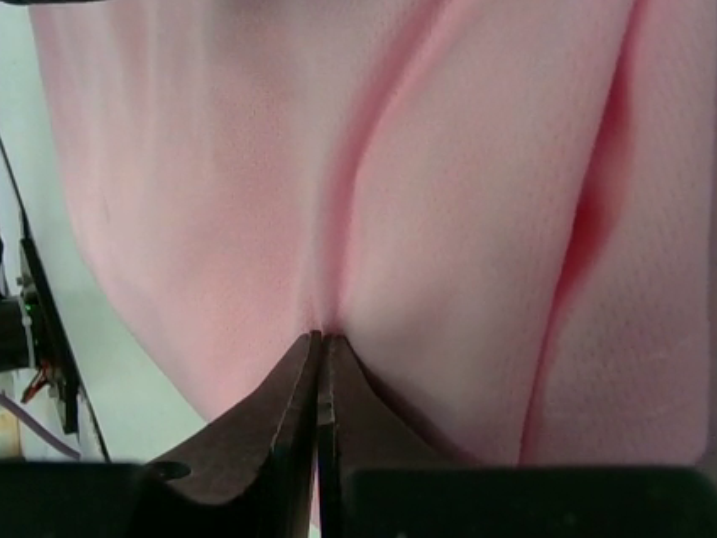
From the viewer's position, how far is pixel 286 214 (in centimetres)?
15.4

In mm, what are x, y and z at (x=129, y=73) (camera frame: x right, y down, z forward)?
(-76, -65, 218)

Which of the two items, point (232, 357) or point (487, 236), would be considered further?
point (232, 357)

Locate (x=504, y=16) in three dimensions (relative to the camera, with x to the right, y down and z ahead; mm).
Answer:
(21, -37, 96)

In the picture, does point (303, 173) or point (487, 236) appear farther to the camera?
point (303, 173)

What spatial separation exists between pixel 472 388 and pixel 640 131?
0.152 feet

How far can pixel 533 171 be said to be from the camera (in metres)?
0.093

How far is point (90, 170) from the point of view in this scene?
261 millimetres

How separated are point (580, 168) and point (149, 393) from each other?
0.885ft

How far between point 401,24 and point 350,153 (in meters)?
0.028

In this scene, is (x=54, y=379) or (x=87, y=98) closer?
(x=87, y=98)

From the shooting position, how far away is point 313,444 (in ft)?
0.287

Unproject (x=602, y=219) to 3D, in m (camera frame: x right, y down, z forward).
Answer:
(0.033, -0.007, 0.089)

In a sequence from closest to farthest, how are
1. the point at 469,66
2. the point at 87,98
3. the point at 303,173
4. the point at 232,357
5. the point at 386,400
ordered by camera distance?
the point at 469,66 → the point at 386,400 → the point at 303,173 → the point at 232,357 → the point at 87,98

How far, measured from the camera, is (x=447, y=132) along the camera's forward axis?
10.8cm

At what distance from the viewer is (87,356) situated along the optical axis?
44.6 centimetres

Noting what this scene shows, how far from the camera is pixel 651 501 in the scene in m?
0.034

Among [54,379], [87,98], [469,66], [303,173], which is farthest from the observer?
[54,379]

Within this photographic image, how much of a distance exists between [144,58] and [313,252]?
0.344 ft

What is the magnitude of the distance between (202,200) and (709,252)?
137 mm

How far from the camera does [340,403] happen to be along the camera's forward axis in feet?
0.336

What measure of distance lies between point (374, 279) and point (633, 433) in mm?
54

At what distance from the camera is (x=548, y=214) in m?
0.092
